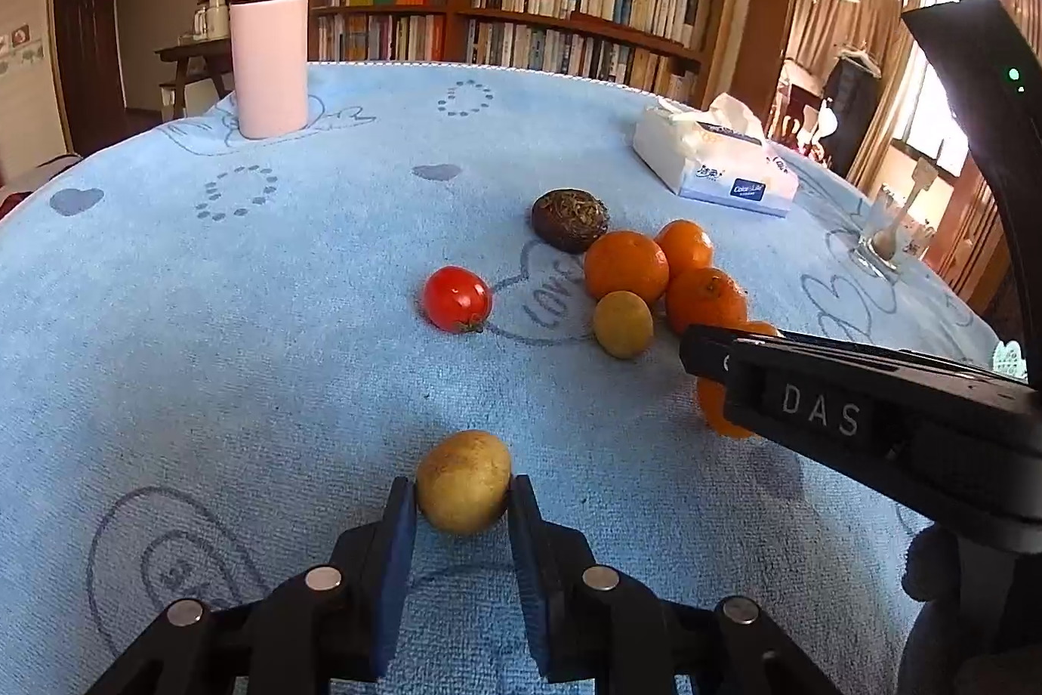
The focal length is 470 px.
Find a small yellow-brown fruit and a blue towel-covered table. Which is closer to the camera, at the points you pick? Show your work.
Small yellow-brown fruit: at (463, 481), depth ≈ 11.1 cm
Blue towel-covered table: at (163, 325), depth ≈ 16.6 cm
Comparison: 11.1 < 16.6
Answer: small yellow-brown fruit
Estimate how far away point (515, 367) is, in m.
0.175
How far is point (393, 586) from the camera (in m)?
0.084
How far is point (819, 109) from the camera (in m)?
1.871
